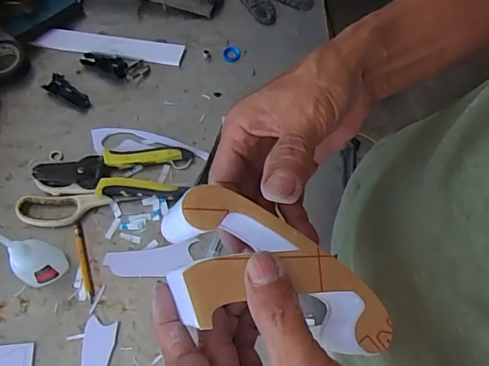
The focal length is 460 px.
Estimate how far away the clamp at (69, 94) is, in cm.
57.8
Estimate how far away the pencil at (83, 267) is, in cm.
48.8
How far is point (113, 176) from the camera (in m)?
0.512
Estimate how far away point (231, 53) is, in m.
0.604
